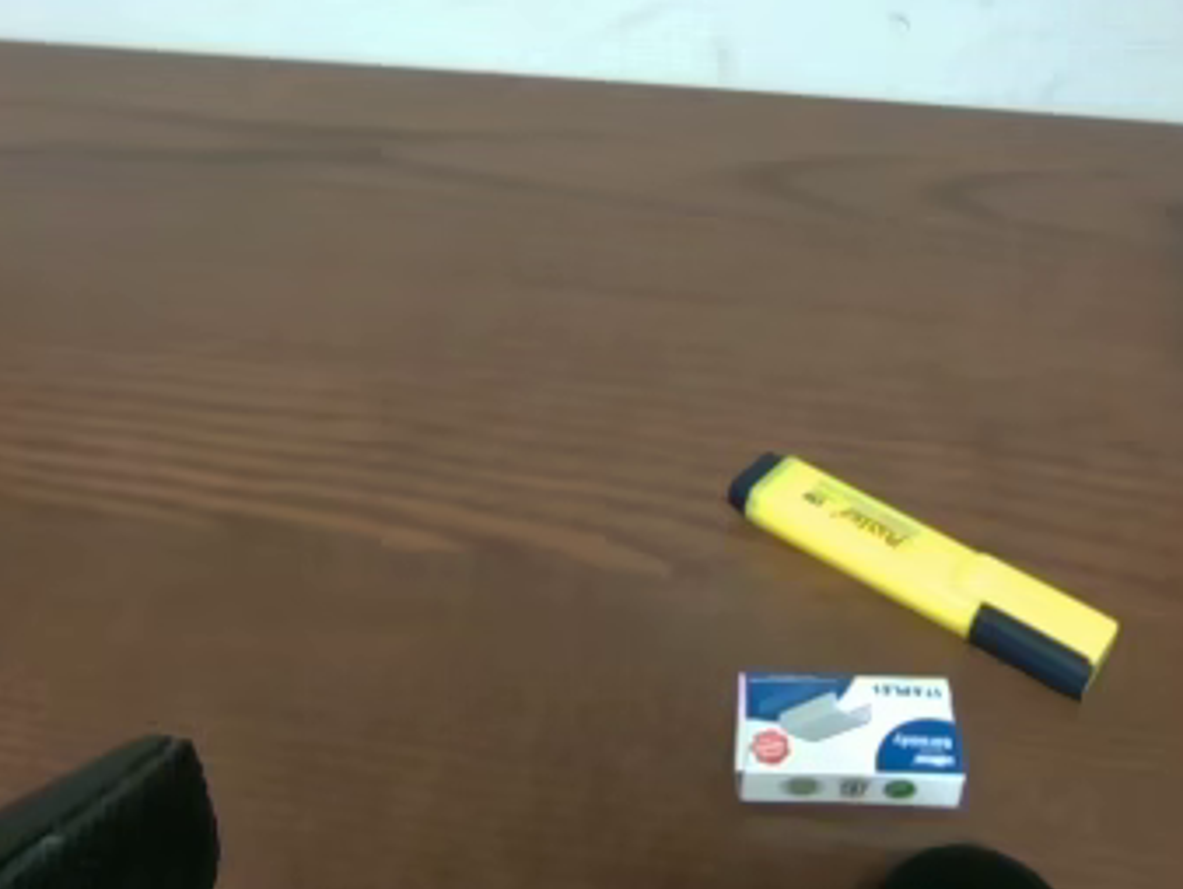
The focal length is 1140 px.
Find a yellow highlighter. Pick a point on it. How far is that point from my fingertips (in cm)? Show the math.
Where the fingertips would meet: at (715, 803), depth ≈ 9.5 cm
Yellow highlighter: at (985, 603), depth ≈ 30.6 cm
Forward = object depth - fingertip depth = 30.6 - 9.5 = 21.1 cm
Right of the fingertips ≈ 7.0 cm
Down from the fingertips ≈ 2.1 cm
Straight-line distance = √(forward² + right² + down²) = √(21.1² + 7.0² + 2.1²) = 22.3 cm
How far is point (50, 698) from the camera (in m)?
0.288
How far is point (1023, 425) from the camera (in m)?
0.391
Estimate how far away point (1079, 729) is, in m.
0.291
